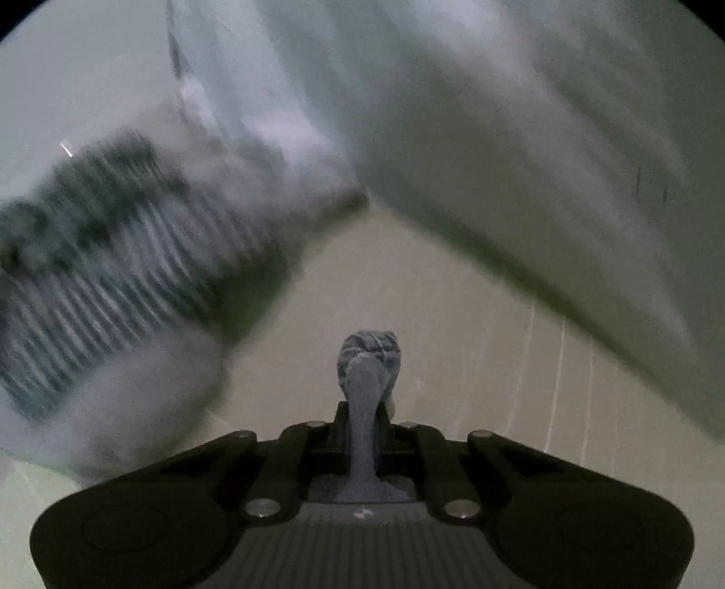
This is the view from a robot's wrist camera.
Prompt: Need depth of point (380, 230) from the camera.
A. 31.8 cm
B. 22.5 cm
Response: A. 31.8 cm

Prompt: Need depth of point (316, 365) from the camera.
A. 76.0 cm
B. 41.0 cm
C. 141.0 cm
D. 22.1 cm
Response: D. 22.1 cm

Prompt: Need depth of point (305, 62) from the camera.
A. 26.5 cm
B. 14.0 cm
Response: A. 26.5 cm

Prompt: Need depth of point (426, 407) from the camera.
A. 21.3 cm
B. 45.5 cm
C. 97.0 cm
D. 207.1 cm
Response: A. 21.3 cm

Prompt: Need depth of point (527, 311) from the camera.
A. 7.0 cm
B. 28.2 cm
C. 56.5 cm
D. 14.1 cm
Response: B. 28.2 cm

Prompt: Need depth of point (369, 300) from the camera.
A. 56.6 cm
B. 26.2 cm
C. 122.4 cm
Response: B. 26.2 cm

